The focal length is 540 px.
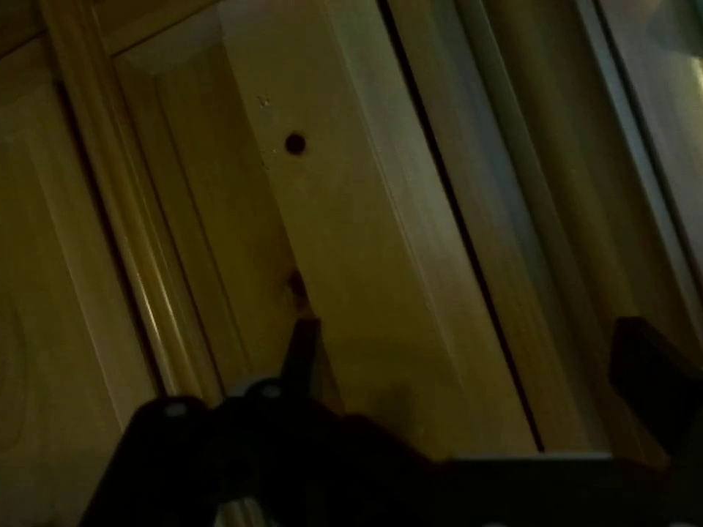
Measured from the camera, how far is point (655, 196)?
0.20 meters

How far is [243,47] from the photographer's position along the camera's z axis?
0.934 ft

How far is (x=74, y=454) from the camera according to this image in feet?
1.02

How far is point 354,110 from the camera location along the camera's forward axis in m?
0.27

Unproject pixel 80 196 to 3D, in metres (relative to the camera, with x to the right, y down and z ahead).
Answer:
(-0.153, -0.038, 0.309)

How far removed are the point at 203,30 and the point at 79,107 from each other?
0.08 meters

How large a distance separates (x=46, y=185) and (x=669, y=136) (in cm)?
31.4

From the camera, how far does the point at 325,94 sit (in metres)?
0.27

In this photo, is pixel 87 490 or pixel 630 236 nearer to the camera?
pixel 630 236

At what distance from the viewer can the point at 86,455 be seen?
0.31 metres

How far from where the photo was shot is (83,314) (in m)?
0.31

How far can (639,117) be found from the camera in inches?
7.68

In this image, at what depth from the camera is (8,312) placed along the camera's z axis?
1.049 ft

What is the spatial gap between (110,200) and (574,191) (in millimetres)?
240

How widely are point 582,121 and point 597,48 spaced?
1.06 inches

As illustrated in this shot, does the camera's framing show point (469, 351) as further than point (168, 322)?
No

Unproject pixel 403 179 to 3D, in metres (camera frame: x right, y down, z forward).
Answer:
(0.026, -0.041, 0.265)

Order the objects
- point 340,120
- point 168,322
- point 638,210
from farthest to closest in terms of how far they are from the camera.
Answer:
1. point 168,322
2. point 340,120
3. point 638,210

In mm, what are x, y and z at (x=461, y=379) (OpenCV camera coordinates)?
(54, 57, 261)

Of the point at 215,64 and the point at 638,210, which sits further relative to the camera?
the point at 215,64

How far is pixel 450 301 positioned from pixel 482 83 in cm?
10.6

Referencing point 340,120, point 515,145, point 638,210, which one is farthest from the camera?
point 340,120

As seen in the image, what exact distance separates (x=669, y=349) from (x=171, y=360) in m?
0.24
